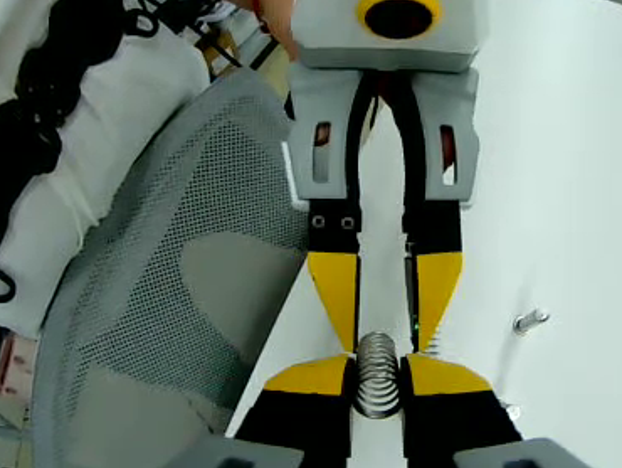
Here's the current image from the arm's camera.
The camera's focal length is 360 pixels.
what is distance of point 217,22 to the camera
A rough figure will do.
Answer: about 55 inches
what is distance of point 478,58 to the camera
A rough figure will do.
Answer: about 15 inches
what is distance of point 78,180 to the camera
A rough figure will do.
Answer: about 8 inches
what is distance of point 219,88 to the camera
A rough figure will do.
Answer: about 11 inches
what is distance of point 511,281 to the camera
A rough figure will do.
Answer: about 11 inches
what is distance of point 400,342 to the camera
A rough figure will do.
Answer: about 12 inches
